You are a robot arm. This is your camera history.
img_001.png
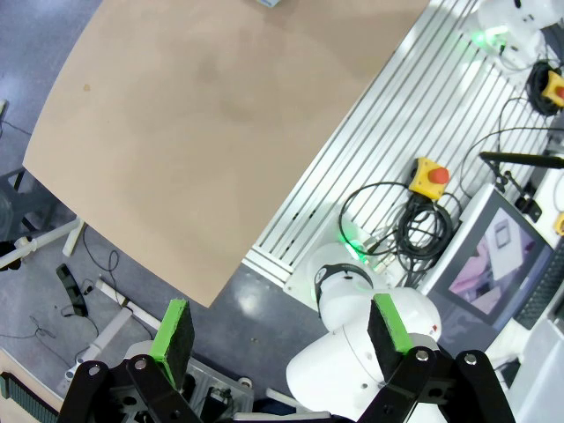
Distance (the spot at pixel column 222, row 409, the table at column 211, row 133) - 148 centimeters
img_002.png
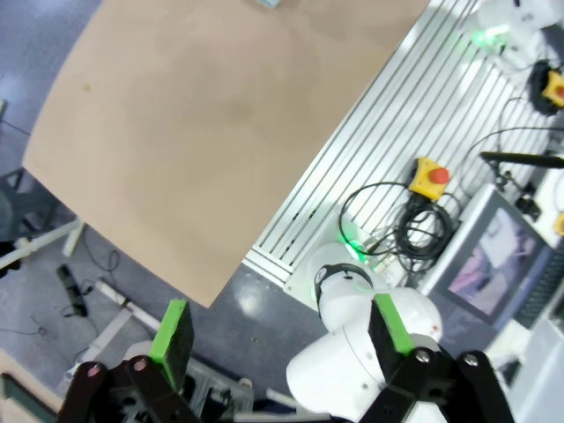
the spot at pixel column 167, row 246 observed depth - 64 centimeters
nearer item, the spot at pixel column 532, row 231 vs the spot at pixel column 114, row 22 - the spot at pixel column 114, row 22
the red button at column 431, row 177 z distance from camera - 66 centimeters
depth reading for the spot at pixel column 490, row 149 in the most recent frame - 71 centimeters
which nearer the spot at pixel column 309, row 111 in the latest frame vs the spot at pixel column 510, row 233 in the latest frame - the spot at pixel column 309, row 111 in the latest frame
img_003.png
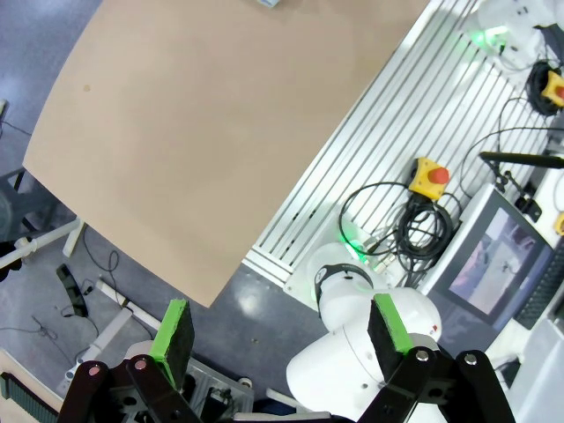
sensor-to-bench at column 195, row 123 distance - 59 centimeters
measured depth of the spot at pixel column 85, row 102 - 58 centimeters
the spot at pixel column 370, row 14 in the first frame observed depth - 52 centimeters
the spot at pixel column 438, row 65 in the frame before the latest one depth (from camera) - 66 centimeters
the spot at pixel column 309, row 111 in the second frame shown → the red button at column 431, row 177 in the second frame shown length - 31 centimeters
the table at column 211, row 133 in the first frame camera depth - 59 centimeters
